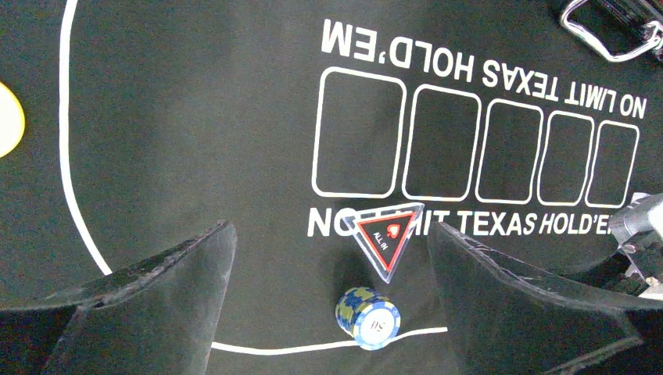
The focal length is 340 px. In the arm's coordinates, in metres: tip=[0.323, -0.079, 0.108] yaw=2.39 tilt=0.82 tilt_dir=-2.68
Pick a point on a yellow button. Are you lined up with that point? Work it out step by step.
Yellow button: pixel (12, 117)
Where the gripper would land if lowered vertically: (281, 196)
Error right in the picture ~ -0.146 m
Error up in the picture ~ 0.051 m
Picture right, in the arm's axes = (cos(yaw), sin(yaw)) = (cos(2.39), sin(2.39)) = (-0.731, 0.683)
Picture up, in the arm's axes = (-sin(yaw), cos(yaw)) = (-0.683, -0.731)
Move = error right * picture right + error up * picture up = -0.146 * (-0.731, 0.683) + 0.051 * (-0.683, -0.731) = (0.072, -0.137) m
New position = tip + move = (0.323, -0.079) + (0.072, -0.137) = (0.395, -0.216) m
Distance to move = sqrt(0.072**2 + (-0.137)**2) = 0.155 m
Lined up (within 0.02 m)? 0.155 >= 0.02, so no
